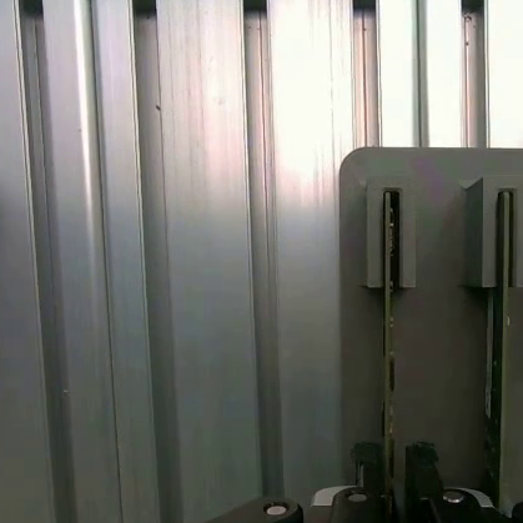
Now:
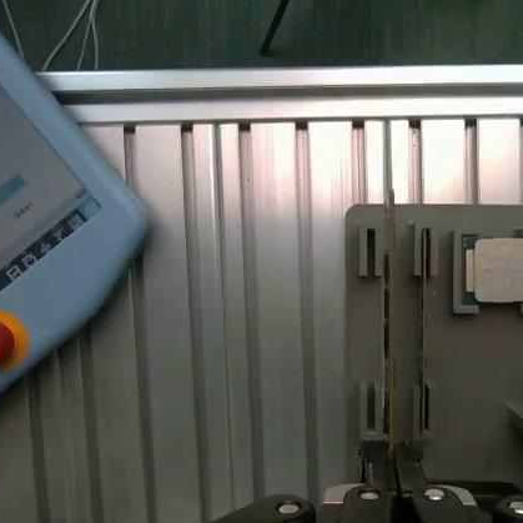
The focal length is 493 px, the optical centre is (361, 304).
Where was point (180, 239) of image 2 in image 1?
[21, 217]
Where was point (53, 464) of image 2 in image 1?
out of view
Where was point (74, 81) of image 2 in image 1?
out of view
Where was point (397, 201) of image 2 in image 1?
[440, 145]
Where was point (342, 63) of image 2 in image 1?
hidden
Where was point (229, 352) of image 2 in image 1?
[117, 435]
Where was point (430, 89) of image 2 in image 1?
out of view
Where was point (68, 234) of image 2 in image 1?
out of view
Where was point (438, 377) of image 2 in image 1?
[519, 482]
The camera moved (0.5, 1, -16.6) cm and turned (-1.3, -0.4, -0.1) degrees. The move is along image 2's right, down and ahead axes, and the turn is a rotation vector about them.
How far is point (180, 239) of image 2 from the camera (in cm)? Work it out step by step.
Same point in image 1: (21, 217)
Lens distortion: too large to triangulate
Depth ≈ 34.2 cm
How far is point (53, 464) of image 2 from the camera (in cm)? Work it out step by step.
Same point in image 1: out of view, so can't triangulate
Depth ≈ 35.0 cm
